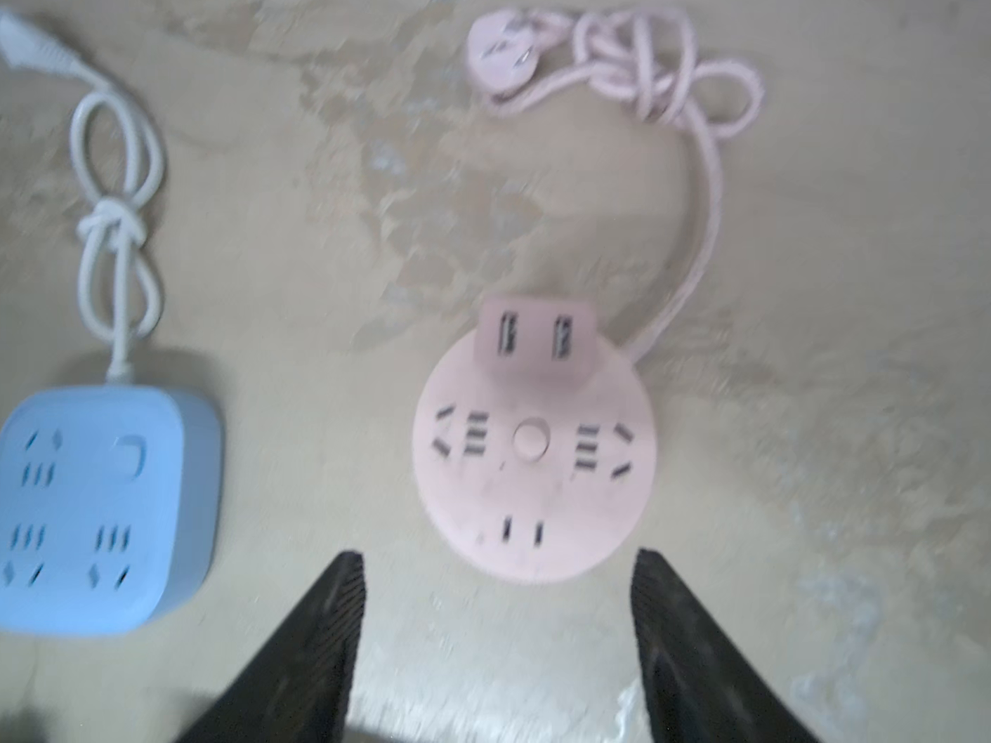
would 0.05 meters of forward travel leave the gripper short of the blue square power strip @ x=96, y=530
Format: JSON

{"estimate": true}

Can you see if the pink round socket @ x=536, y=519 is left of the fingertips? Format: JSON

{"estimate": false}

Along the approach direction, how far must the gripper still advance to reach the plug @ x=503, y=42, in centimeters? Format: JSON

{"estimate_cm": 20}

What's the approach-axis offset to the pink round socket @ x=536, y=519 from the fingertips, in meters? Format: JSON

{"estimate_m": 0.07}

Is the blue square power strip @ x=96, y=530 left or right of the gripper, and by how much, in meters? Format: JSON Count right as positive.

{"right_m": -0.17}

